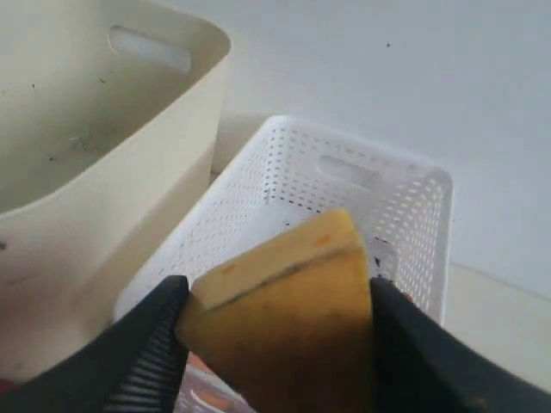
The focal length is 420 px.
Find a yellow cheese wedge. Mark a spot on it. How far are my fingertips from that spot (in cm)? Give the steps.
Where the fingertips would meet: at (271, 302), depth ≈ 12.0 cm
Yellow cheese wedge: at (278, 318), depth ≈ 9.3 cm
Ahead = object depth - fingertip depth = 9.3 - 12.0 = -2.7 cm
Right of the fingertips ≈ 0.2 cm
Down from the fingertips ≈ -0.4 cm
Straight-line distance = √(ahead² + right² + down²) = √((-2.7)² + 0.2² + (-0.4)²) = 2.7 cm
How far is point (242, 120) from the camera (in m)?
0.36
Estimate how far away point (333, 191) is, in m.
0.36
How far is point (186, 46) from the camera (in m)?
0.33
